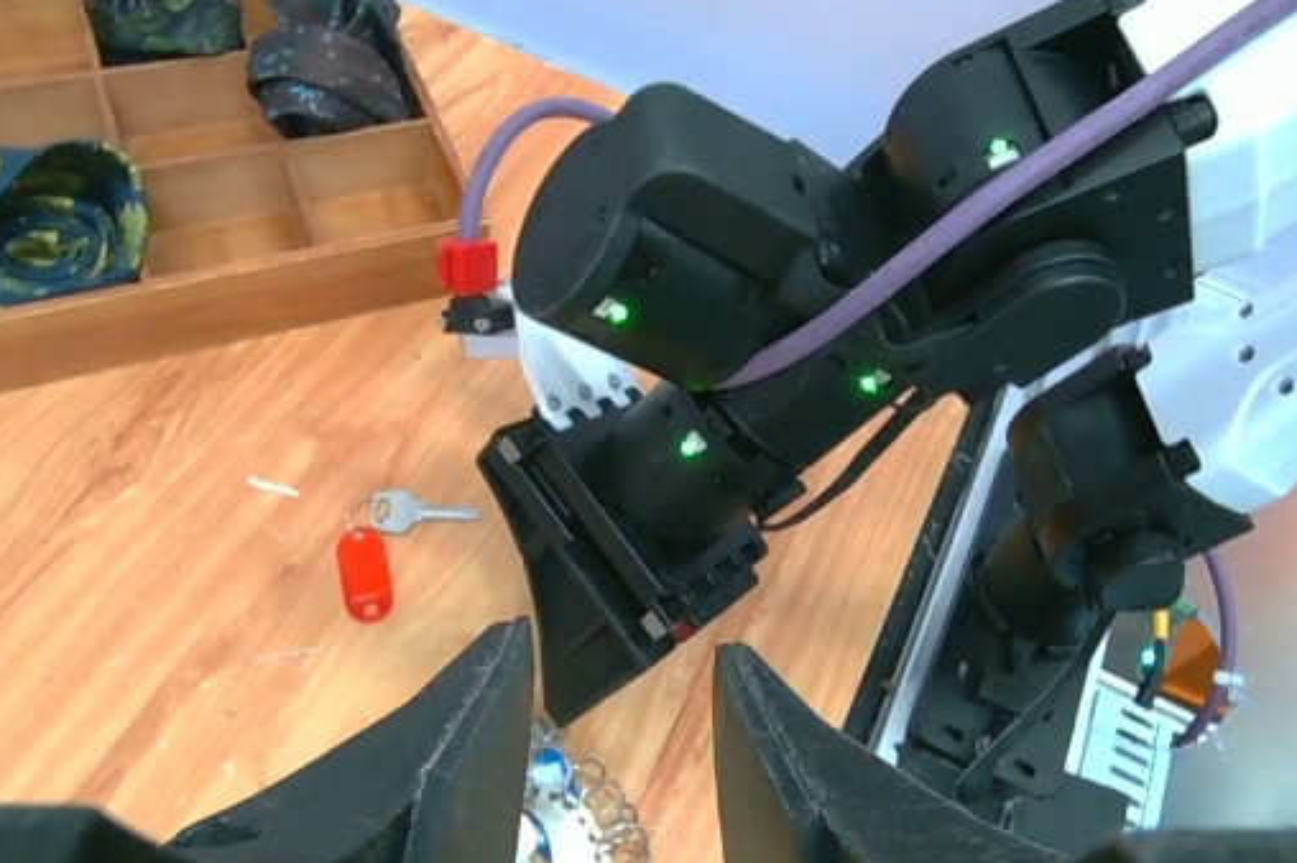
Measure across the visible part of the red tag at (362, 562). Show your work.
Actual size ≈ 4.5 cm
Edges: (356, 530), (373, 620)
Apparent size = √((373 − 356)² + (620 − 530)²) = 92 px
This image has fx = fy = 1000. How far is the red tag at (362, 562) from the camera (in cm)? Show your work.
Depth = focal length × actual size / apparent size = 1000 × 4.5 / 92 = 48.9 cm
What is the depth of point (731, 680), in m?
0.123
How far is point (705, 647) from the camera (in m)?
0.471
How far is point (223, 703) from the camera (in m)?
0.429
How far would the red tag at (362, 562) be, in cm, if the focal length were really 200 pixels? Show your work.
Depth = focal length × actual size / apparent size = 200 × 4.5 / 92 = 9.8 cm
